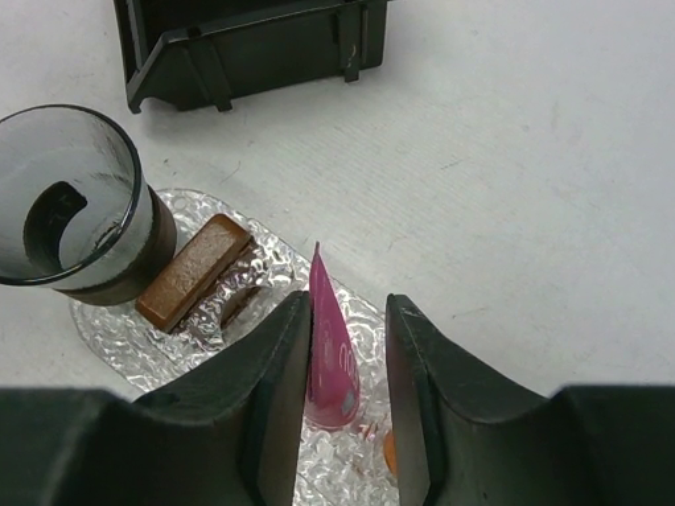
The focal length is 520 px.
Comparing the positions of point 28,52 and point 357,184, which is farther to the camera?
point 28,52

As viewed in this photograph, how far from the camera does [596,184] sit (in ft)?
1.102

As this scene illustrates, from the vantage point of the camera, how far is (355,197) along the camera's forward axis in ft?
1.105

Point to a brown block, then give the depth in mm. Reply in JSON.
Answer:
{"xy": [193, 272], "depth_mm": 237}

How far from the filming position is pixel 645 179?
0.336 meters

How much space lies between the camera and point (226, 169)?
345 mm

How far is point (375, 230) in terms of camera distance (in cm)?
32.9

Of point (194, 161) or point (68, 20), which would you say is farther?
point (68, 20)

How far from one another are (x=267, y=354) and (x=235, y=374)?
0.011m

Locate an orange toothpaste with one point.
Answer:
(391, 453)

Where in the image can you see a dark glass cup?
(42, 197)

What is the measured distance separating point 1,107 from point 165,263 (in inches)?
7.93

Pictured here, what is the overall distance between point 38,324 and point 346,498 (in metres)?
0.208

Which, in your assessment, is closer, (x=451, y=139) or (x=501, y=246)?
(x=501, y=246)

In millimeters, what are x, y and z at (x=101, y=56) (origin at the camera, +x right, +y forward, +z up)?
(-170, 375, 142)

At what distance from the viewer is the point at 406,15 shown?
38.1 centimetres

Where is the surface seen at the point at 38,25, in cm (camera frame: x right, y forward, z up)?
(-22.1, 38.6, 16.8)

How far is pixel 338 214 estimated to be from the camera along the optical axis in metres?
0.334

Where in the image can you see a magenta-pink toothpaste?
(329,369)

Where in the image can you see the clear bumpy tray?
(116, 328)

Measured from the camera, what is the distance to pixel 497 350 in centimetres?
30.4

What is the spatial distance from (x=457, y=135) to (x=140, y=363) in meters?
0.247
